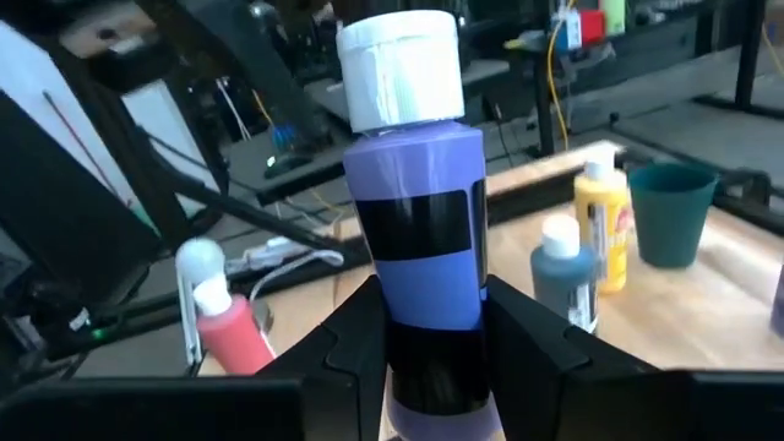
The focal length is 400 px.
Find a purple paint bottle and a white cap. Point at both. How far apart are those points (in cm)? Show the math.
Purple paint bottle: pixel (414, 163), depth ~ 8.2 cm
White cap: pixel (398, 54), depth ~ 8.2 cm
Gap in the image plane ~ 2.3 cm
Depth gap = 8.2 - 8.2 = 0.0 cm
Straight-line distance = sqrt(gap in the image plane**2 + depth gap**2) = sqrt(2.3**2 + 0.0**2) = 2.3 cm
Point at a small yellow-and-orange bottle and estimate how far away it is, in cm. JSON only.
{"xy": [603, 210], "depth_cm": 40.1}
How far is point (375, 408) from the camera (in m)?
0.078
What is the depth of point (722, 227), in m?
0.495
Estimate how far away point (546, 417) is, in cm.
6.5
